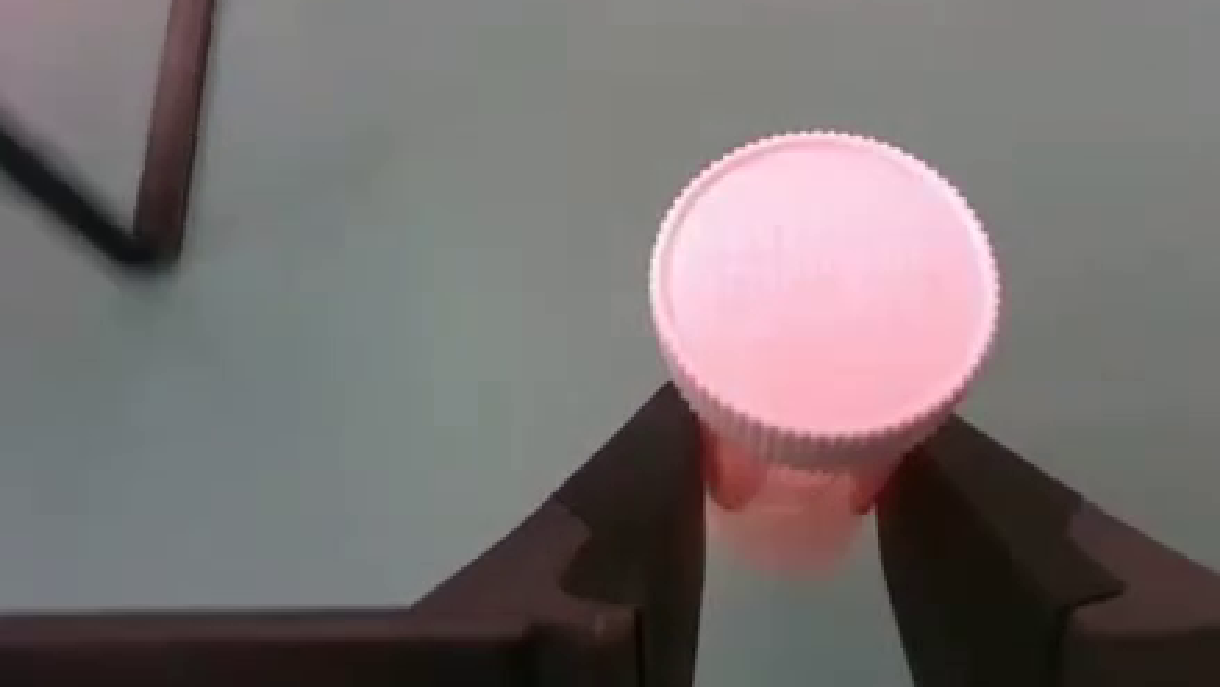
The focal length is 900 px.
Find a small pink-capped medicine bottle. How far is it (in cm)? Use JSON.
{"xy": [826, 296], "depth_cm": 6.5}
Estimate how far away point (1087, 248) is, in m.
0.161
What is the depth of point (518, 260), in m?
0.173
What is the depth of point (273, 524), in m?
0.149
